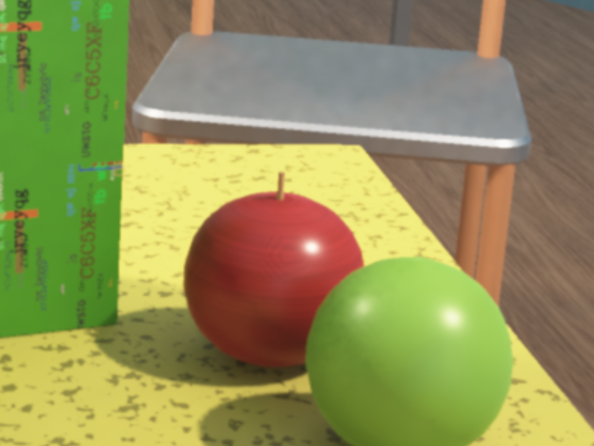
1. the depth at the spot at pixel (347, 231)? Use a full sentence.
The photo places the spot at pixel (347, 231) at a depth of 21.3 inches.
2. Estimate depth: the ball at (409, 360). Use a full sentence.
The ball at (409, 360) has a depth from the camera of 17.9 inches.
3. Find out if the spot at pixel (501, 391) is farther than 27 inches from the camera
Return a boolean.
False
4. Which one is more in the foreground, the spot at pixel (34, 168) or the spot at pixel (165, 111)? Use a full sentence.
Looking at the spot at pixel (34, 168) and the spot at pixel (165, 111), what sits nearer the lens is the spot at pixel (34, 168).
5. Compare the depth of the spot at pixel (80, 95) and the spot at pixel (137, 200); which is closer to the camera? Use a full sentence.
Of the spot at pixel (80, 95) and the spot at pixel (137, 200), the one in front from the camera's view is the spot at pixel (80, 95).
